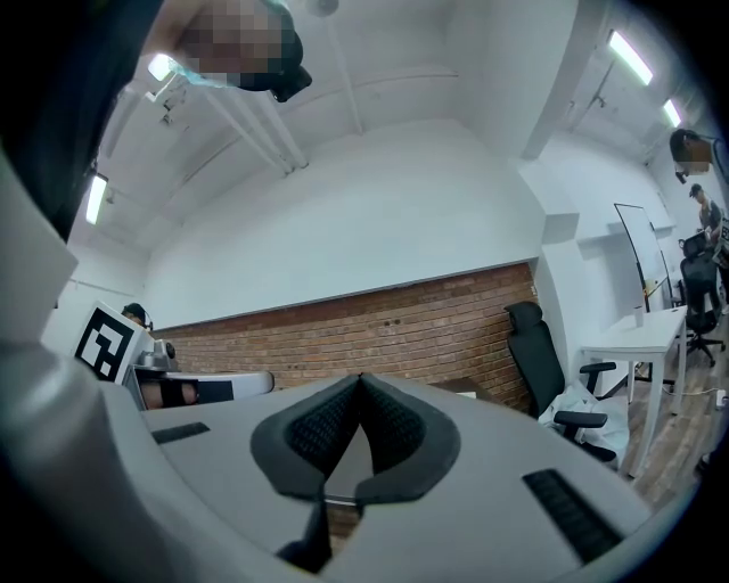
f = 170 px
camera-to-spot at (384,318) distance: 1.15 metres
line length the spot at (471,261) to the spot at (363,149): 1.39 metres
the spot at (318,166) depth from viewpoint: 1.45 metres
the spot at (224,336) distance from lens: 1.43 metres
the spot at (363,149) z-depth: 1.38 metres
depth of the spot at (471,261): 0.97 metres
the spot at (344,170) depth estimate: 1.36 metres
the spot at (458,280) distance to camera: 1.10 metres
